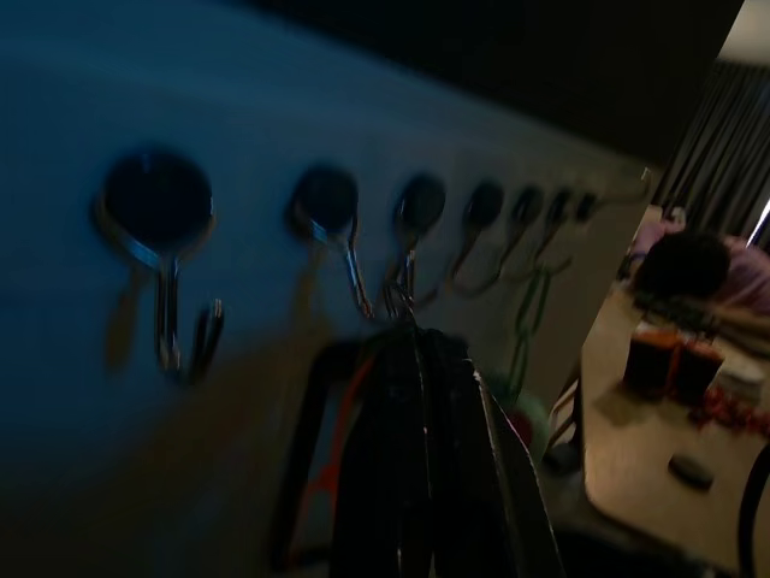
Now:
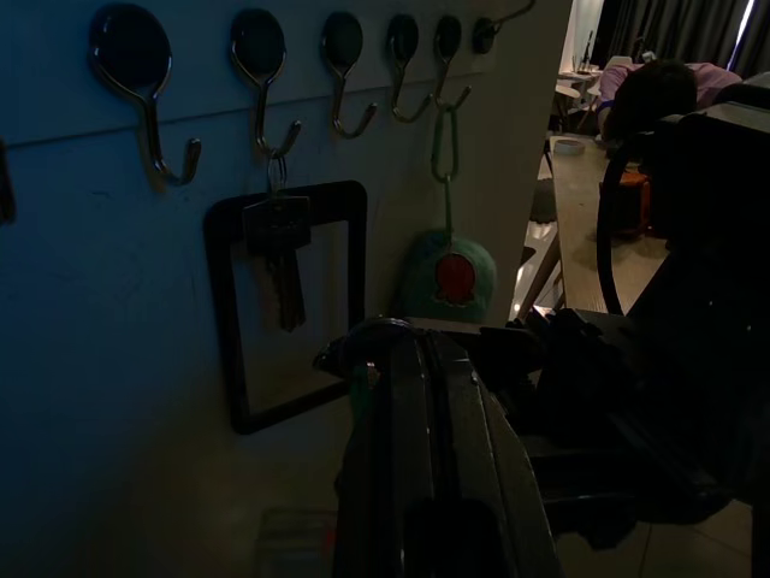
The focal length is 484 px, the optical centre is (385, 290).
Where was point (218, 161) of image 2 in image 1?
[352, 308]
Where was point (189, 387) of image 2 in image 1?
[248, 520]
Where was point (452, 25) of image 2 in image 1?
[569, 200]
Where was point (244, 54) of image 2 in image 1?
[408, 217]
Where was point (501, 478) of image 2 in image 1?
on the gripper
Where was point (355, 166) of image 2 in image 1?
[455, 317]
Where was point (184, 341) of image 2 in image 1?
[261, 474]
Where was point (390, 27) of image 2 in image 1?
[521, 197]
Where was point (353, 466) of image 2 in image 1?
on the gripper
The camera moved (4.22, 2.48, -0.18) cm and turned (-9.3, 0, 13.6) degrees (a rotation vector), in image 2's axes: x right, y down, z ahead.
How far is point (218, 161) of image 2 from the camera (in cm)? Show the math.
Match in image 1: (352, 308)
Lens distortion: small
With the camera's turn undone = (352, 308) rotated by (9.3, 0, -13.6) degrees = (348, 237)
Disparity in x = 348 - 218 = 130 px
Pixels from centre = 348 - 385 = -37 px
Depth = (focal length * move right - pixels from centre * move ahead) / disparity = (484 * 4.22 - (-37) * (-0.18)) / 130 = (2042.48 - 6.66) / 130 = 2035.82 / 130 = 15.7 cm
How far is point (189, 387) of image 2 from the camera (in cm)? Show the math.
Match in image 1: (248, 520)
Lens distortion: small
With the camera's turn undone = (248, 520) rotated by (9.3, 0, -13.6) degrees = (302, 454)
Disparity in x = 302 - 189 = 113 px
Pixels from centre = 302 - 385 = -83 px
Depth = (focal length * move right - pixels from centre * move ahead) / disparity = (484 * 4.22 - (-83) * (-0.18)) / 113 = (2042.48 - 14.94) / 113 = 2027.54 / 113 = 17.9 cm
